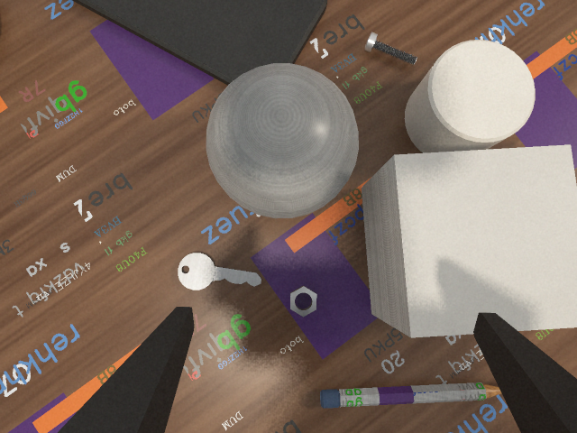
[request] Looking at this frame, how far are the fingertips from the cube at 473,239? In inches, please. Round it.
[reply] The cube at 473,239 is 3 in away.
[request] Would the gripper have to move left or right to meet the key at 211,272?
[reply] It's left for the key at 211,272.
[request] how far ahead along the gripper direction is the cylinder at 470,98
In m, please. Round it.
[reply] I'd say 0.11 m.
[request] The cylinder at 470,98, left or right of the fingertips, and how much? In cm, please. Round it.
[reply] It's 7 cm right.
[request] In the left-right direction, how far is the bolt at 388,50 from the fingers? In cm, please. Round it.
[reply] 4 cm right to line up with the bolt at 388,50.
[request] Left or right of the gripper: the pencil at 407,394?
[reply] The pencil at 407,394? right.
